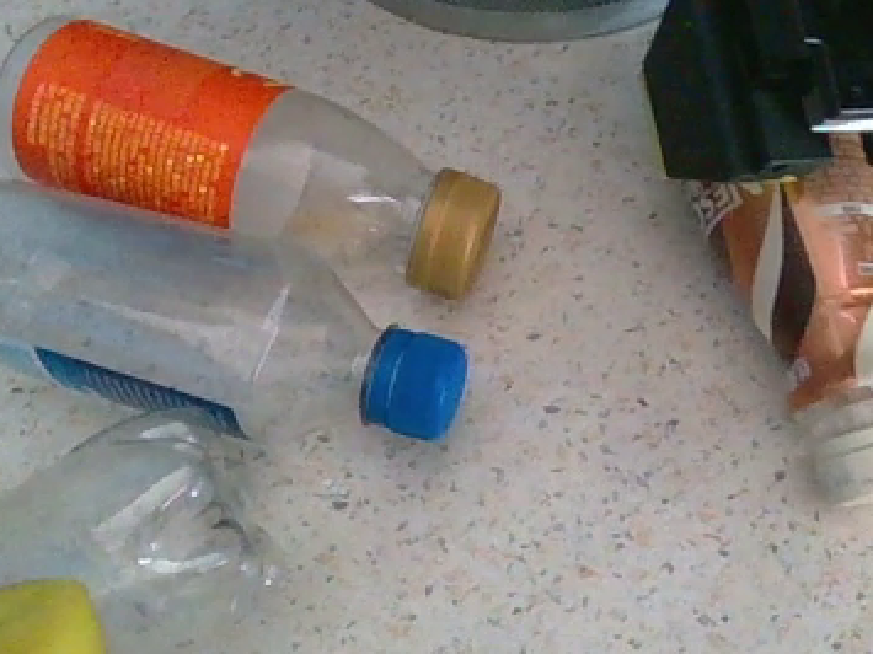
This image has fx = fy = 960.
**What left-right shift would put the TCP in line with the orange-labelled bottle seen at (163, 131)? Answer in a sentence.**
The horizontal offset in the image from the tool tip to the orange-labelled bottle seen at (163, 131) is 0.120 metres left.

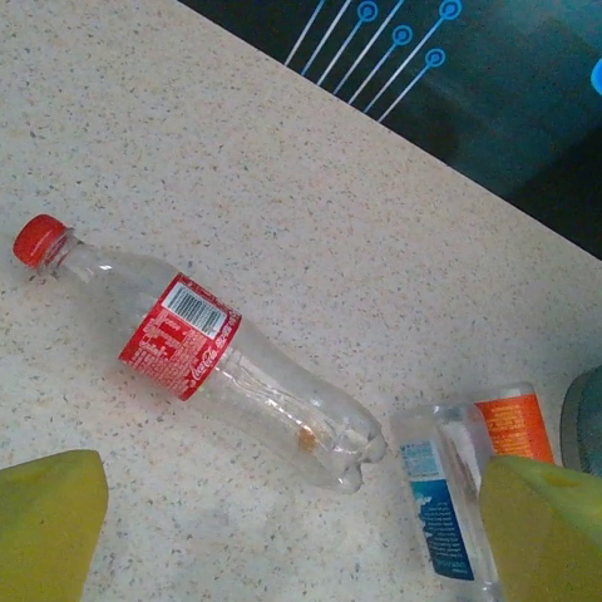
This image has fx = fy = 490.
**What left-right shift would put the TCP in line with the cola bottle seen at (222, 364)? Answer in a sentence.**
The horizontal offset in the image from the tool tip to the cola bottle seen at (222, 364) is 0.038 metres left.

